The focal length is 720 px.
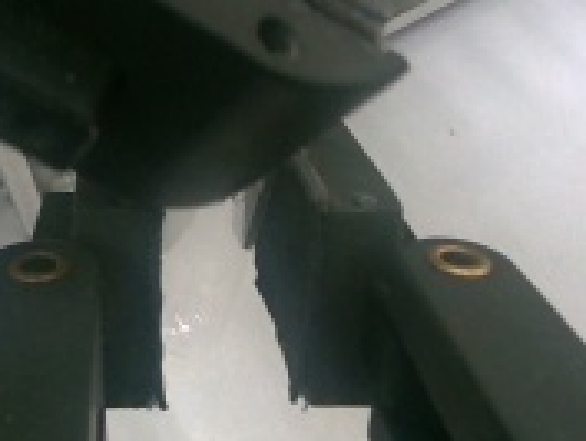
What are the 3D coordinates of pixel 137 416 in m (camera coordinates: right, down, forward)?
(-0.038, 0.047, 0.173)

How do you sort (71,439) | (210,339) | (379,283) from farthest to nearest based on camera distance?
(210,339)
(379,283)
(71,439)

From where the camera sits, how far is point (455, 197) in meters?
0.214

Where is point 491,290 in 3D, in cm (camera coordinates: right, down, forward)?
(1.9, 0.7, 7.6)

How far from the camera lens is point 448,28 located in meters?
0.244

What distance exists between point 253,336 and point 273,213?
0.318 feet

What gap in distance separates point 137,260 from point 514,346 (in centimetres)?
3.8

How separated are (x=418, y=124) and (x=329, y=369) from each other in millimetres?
148

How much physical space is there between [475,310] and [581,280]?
14.8 centimetres

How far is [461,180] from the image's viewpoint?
217mm

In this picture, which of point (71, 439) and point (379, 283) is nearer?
point (71, 439)

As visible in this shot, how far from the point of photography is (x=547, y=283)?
206mm

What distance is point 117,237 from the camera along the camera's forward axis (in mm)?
78

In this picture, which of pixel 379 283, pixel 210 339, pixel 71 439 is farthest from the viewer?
pixel 210 339

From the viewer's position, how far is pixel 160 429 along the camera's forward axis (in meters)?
0.173

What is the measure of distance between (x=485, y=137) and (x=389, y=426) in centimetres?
15.7

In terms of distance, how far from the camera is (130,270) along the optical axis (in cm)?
7.9

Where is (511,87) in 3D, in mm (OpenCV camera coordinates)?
(66, -41, 235)

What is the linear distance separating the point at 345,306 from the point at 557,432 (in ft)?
0.098

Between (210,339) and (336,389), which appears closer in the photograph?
(336,389)

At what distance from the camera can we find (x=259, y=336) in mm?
187

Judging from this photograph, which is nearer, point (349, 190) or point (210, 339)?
point (349, 190)

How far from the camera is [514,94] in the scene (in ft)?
0.769
